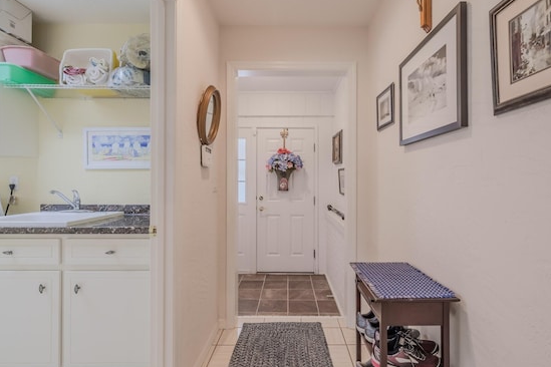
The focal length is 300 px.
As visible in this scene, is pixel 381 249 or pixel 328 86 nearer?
pixel 381 249

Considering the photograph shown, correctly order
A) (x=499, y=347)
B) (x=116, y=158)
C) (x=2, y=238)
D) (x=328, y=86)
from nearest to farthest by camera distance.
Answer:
(x=499, y=347) < (x=2, y=238) < (x=116, y=158) < (x=328, y=86)

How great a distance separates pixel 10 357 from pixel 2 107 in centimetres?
161

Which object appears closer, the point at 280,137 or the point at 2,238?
the point at 2,238

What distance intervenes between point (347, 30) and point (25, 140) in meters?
2.62

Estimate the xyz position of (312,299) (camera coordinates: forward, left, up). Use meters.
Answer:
(3.05, -0.38, -1.21)

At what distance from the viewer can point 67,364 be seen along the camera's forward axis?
1653 millimetres

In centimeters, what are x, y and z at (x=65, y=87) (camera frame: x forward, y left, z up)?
(203, 144, 66)

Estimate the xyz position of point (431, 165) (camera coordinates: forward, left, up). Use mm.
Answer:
(1367, -710, 79)

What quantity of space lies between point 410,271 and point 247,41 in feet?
6.80

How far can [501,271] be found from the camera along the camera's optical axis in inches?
35.8

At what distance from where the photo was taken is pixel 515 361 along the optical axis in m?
0.85

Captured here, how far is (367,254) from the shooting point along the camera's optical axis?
7.78ft

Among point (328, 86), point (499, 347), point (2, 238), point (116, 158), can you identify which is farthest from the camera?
point (328, 86)

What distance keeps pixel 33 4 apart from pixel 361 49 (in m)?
2.44

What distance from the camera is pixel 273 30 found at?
8.00ft

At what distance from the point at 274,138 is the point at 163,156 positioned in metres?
2.61

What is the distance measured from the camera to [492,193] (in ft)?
3.11

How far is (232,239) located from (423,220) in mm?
1488

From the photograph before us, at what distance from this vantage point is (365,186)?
7.95ft

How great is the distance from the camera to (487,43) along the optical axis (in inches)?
38.7

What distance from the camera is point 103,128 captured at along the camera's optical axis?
2.27m

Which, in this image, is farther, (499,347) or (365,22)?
(365,22)
